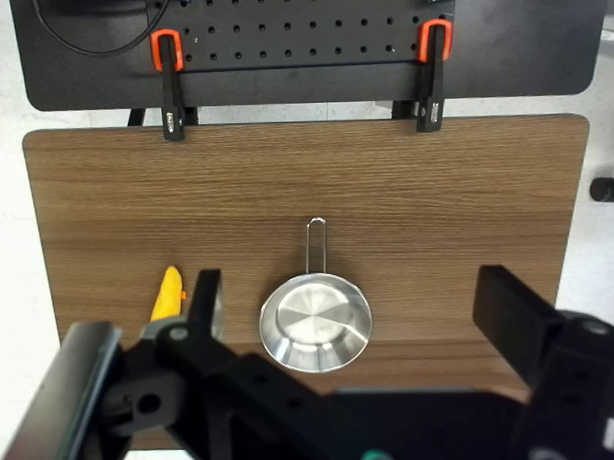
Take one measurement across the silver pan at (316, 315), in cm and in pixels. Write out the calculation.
Physical span: about 11.9 cm
Edge pixels: (285, 282), (371, 328)
Span in the image = sqrt((371 - 285)^2 + (328 - 282)^2) = 98 px
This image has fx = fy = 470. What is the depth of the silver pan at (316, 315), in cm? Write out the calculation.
Depth = focal length * physical span / span in the image = 470 * 11.9 / 98 = 57.1 cm
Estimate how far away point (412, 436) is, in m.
0.082
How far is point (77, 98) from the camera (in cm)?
50.3
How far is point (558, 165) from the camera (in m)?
0.527
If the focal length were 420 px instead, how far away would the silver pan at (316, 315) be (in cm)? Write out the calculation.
Depth = focal length * physical span / span in the image = 420 * 11.9 / 98 = 51.0 cm
